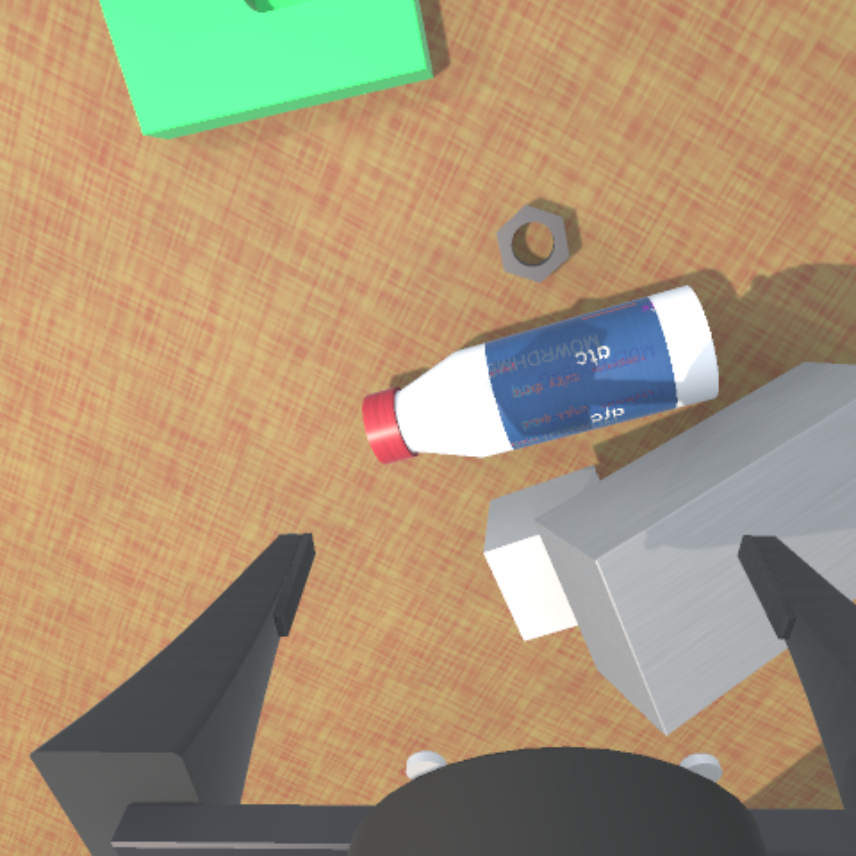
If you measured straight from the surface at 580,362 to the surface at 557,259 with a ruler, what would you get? 45 mm
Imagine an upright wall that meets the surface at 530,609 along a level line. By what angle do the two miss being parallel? 90 deg
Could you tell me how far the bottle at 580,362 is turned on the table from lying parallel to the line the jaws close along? 17 deg
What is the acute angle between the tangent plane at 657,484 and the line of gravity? 0 deg
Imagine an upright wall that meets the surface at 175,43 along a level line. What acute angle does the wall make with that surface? 90 deg
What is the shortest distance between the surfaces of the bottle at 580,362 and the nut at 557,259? 16 mm
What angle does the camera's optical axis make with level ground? 69 deg
